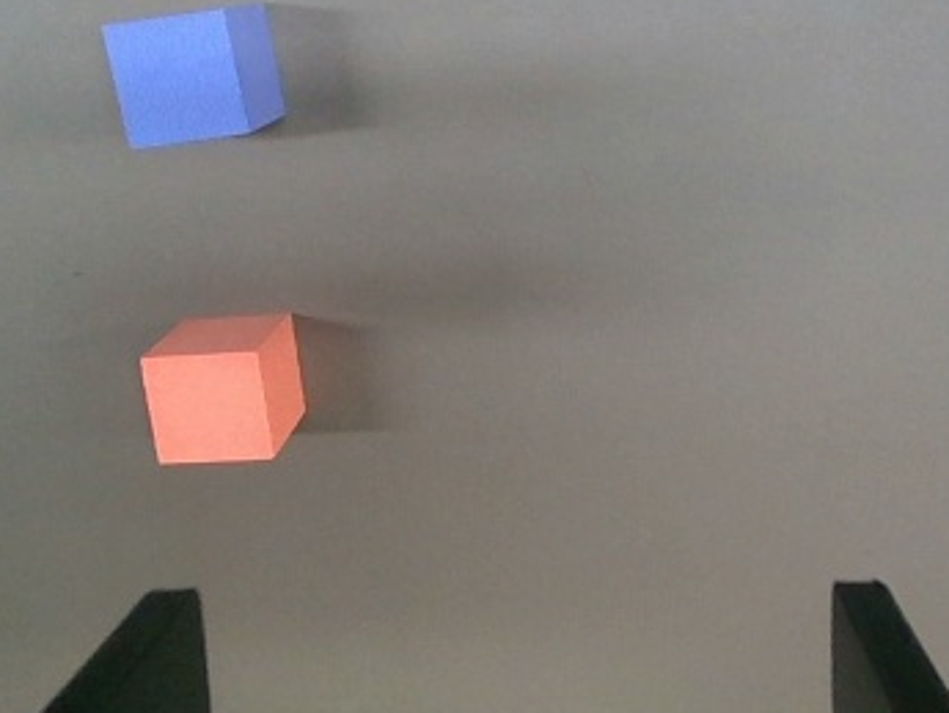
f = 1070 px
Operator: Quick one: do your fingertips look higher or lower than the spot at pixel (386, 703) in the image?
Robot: Higher.
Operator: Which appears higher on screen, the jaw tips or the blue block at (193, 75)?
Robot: The blue block at (193, 75).
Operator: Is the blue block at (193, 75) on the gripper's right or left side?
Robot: left
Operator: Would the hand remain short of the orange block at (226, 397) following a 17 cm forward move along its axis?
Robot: Yes.
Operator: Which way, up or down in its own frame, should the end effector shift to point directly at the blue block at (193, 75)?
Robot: up
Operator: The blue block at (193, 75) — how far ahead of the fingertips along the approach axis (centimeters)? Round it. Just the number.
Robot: 36
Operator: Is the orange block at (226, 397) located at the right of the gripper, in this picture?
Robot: No.
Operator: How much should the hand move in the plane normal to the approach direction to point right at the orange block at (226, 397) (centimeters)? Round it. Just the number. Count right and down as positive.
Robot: [-17, 8]
